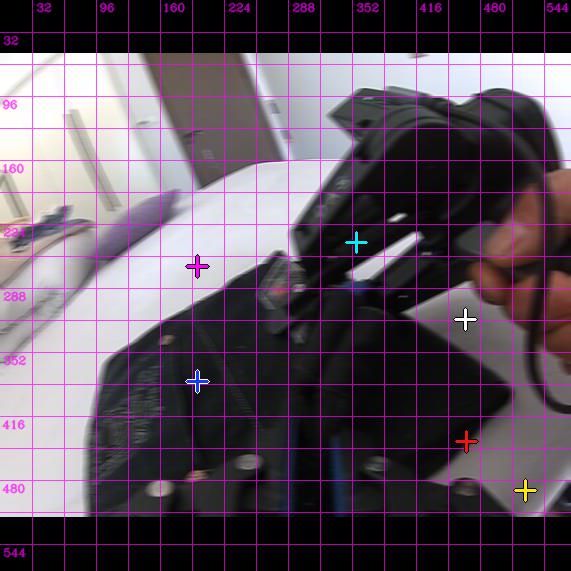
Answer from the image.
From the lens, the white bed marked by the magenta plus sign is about 49 cm away.
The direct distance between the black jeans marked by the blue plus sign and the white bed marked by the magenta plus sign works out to 31 cm.
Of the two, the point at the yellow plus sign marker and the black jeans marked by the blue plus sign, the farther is the black jeans marked by the blue plus sign.
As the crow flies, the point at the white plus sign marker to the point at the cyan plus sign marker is 11 cm.
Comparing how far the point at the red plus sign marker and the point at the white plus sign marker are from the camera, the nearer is the point at the red plus sign marker.
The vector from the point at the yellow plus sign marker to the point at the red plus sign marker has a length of 5 cm.
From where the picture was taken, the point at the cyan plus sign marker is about 15 cm away.
